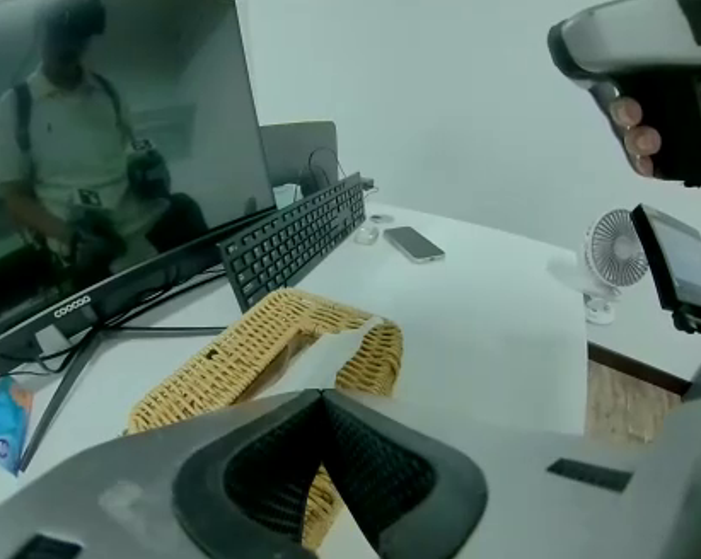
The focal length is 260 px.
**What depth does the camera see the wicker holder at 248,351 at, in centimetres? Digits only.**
17.9

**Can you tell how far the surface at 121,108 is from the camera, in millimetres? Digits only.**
175

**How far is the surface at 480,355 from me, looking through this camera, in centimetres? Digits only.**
30.1

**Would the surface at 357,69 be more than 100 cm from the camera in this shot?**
No.

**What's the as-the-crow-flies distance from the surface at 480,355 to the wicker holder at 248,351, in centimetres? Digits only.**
26.7

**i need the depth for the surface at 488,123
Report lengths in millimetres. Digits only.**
515

